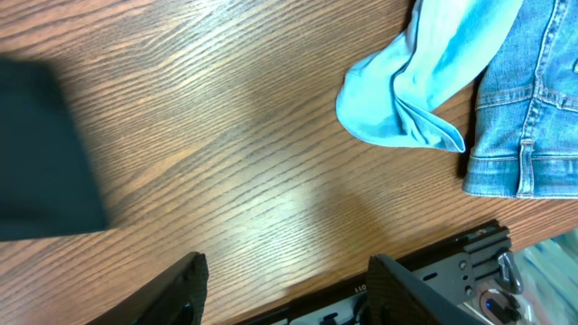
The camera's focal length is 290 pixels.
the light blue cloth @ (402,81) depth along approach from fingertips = 0.17 m.
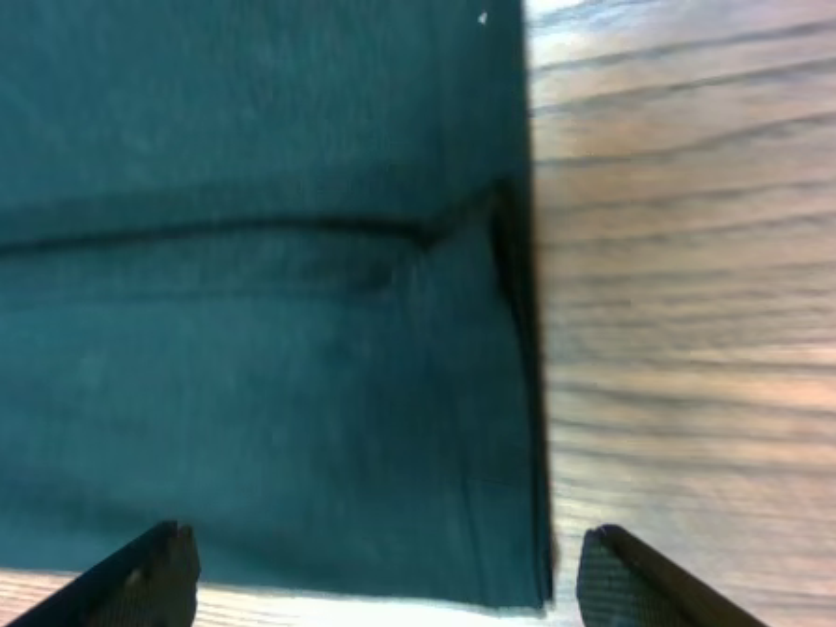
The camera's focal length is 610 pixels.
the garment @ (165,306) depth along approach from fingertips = 0.08 m.
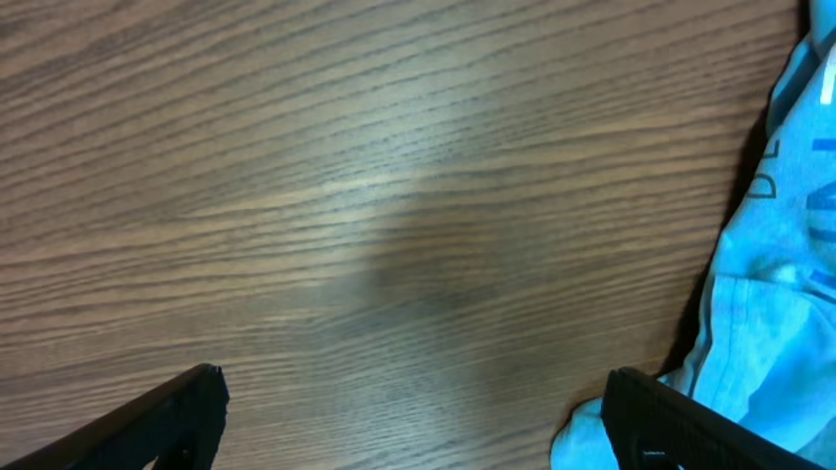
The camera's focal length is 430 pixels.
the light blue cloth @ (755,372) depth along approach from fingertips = 0.09 m.
